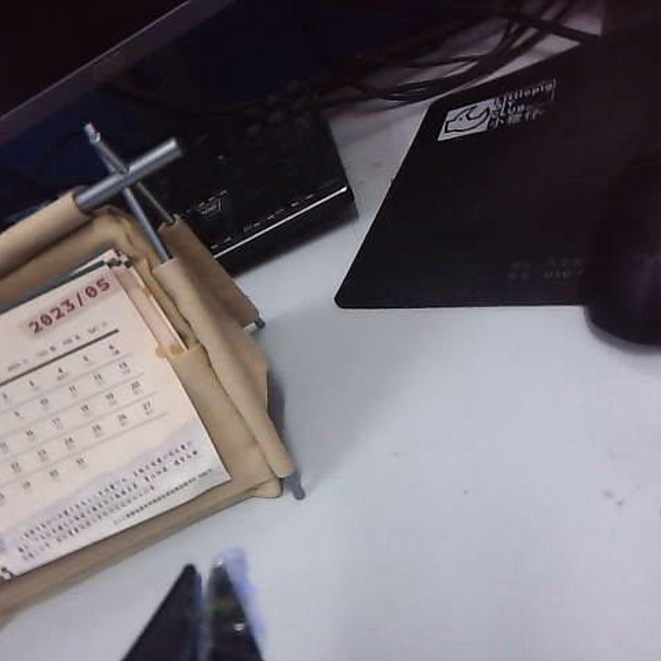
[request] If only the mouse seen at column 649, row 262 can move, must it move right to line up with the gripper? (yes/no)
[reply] No.
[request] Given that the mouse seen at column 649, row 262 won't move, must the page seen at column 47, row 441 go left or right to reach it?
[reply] Right.
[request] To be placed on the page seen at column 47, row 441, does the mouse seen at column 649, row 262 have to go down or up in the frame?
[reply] Down.
